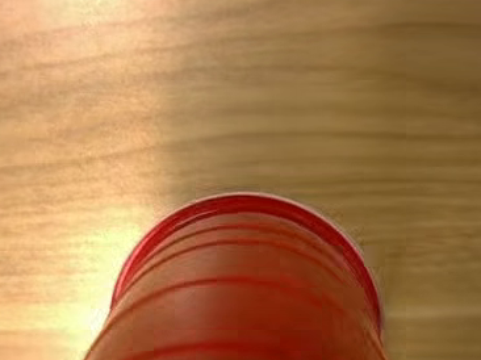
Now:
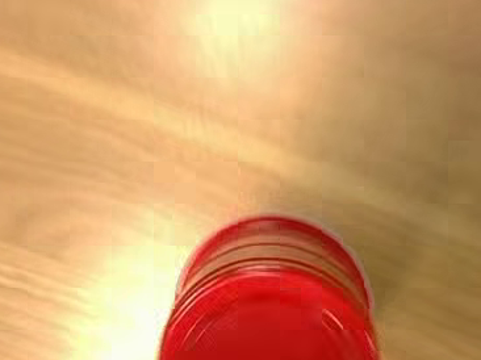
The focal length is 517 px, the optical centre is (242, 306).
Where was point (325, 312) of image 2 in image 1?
moved
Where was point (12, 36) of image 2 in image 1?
out of view
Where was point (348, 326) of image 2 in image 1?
moved
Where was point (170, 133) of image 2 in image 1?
out of view
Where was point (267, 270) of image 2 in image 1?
moved
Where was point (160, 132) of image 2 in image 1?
out of view
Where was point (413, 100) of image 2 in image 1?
out of view
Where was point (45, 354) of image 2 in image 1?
out of view
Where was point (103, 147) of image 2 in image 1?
out of view
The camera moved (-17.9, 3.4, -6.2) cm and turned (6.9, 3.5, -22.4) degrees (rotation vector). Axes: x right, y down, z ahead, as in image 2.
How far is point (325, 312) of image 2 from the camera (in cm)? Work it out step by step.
Match in image 1: it moved, so can't triangulate
Depth by eye ≈ 13.7 cm
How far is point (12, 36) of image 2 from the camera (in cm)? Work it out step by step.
Match in image 1: out of view, so can't triangulate
Depth by eye ≈ 23.8 cm
